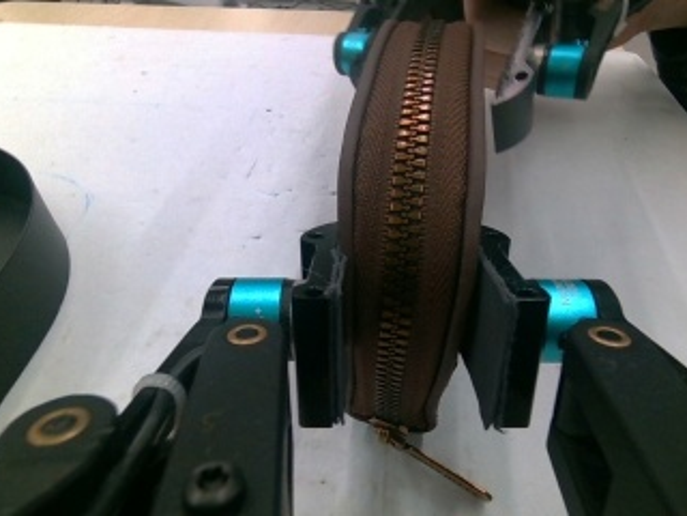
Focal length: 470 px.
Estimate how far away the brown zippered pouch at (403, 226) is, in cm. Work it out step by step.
True span ≈ 2.6 cm
Opposite edges: (340, 226), (479, 226)
Span in pixels = 479 - 340 = 139 px
Distance from the camera = focal length × true span / span in pixels = 470 × 2.6 / 139 = 8.8 cm
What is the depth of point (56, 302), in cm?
16.4
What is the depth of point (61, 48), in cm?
33.3
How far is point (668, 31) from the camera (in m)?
0.274
